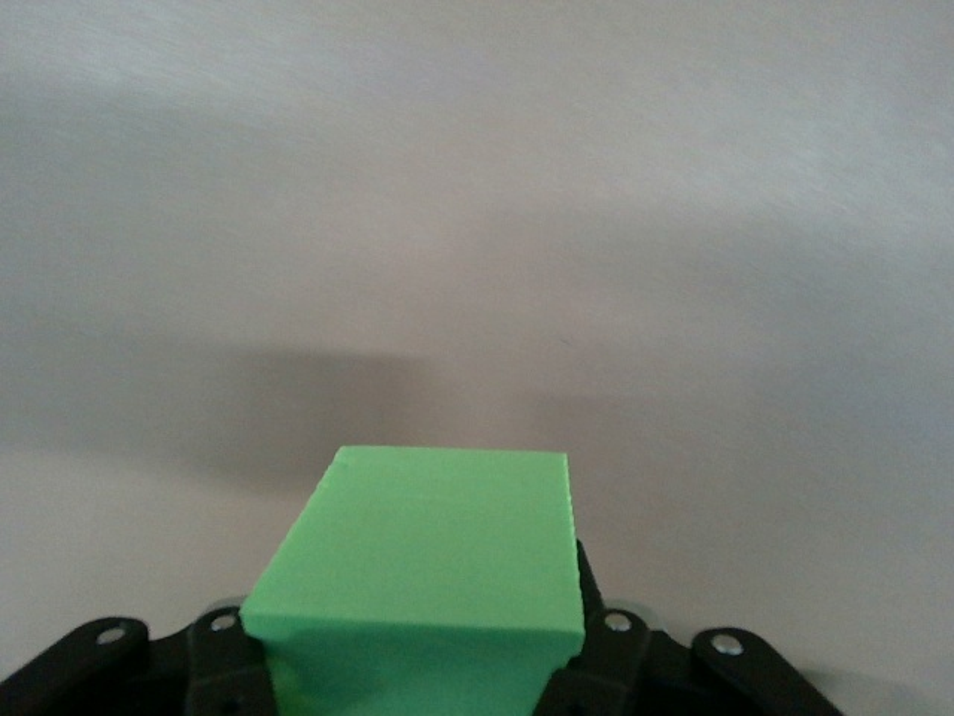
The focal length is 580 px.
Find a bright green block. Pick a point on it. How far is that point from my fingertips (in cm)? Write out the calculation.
Where the fingertips would meet: at (445, 583), depth: about 16.4 cm
Bright green block: at (419, 592), depth: about 10.2 cm
Forward = object depth - fingertip depth = 10.2 - 16.4 = -6.2 cm
Right of the fingertips: about -0.1 cm
Down from the fingertips: about -2.2 cm
Total distance = sqrt(forward^2 + right^2 + down^2) = sqrt((-6.2)^2 + (-0.1)^2 + (-2.2)^2) = 6.6 cm
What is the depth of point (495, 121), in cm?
20.7
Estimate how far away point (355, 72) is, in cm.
20.0
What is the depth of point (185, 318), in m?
0.230
